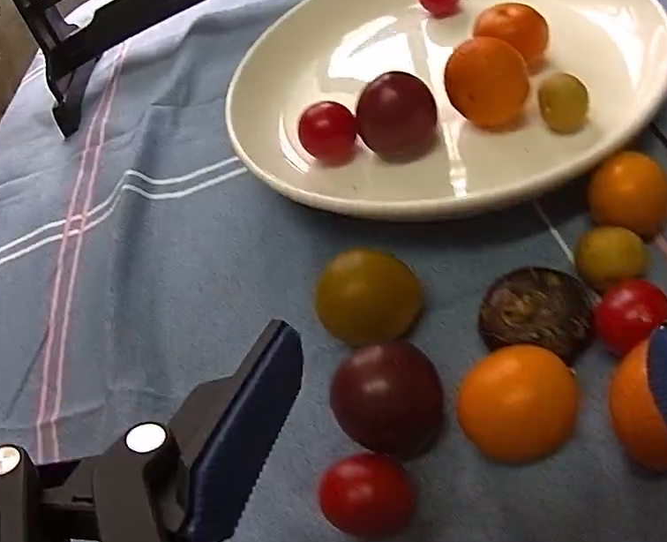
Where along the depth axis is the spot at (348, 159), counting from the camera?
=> 28 cm
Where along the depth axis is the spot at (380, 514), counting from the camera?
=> 16 cm
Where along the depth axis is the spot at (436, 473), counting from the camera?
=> 18 cm
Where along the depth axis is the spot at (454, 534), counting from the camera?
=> 16 cm
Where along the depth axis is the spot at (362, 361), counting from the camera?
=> 18 cm
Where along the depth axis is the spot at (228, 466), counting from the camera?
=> 9 cm
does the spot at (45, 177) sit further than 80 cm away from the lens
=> no
